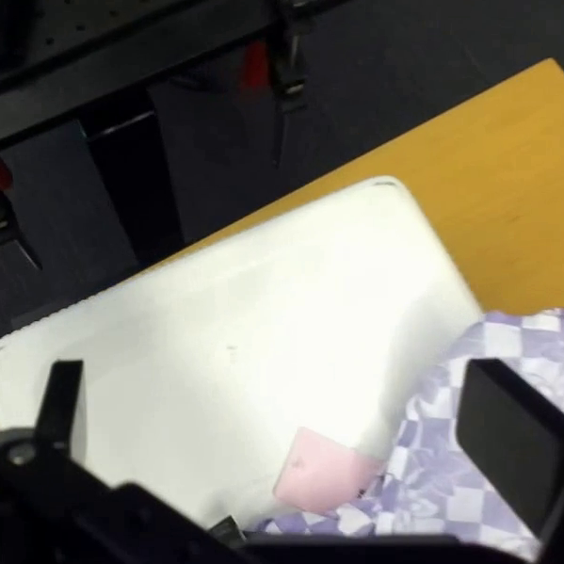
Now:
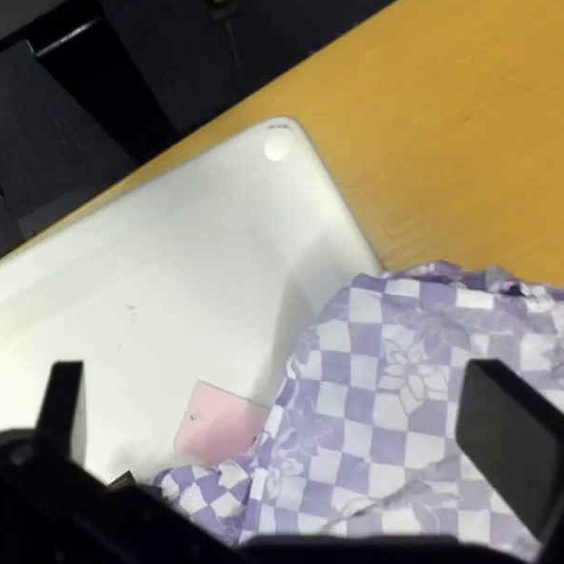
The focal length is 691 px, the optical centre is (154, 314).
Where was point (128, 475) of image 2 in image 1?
[228, 521]
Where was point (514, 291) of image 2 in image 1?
out of view
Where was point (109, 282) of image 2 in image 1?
[208, 322]
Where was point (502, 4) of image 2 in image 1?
[542, 124]
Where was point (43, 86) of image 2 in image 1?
[48, 195]
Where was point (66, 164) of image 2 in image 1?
[63, 269]
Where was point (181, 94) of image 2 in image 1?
[181, 214]
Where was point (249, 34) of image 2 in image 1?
[248, 166]
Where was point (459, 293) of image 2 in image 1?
out of view
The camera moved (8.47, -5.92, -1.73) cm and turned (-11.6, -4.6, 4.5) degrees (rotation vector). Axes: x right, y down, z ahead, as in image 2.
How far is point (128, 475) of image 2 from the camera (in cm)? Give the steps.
Same point in image 1: (228, 521)
Lens distortion: small
Without the rotation = (228, 521) rotated by (11.6, 4.6, -4.5) degrees = (291, 369)
Shift in x = 291 - 128 = 163 px
Pixels from centre = 291 - 154 = 137 px
Depth = (focal length * move right - pixels from centre * move ahead) / shift = (691 * 8.47 - 137 * (-1.73)) / 163 = (5852.77 - (-237.01)) / 163 = 6089.78 / 163 = 37.4 cm
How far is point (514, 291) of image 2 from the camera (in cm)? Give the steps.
Same point in image 1: out of view, so can't triangulate
Depth ≈ 30.1 cm
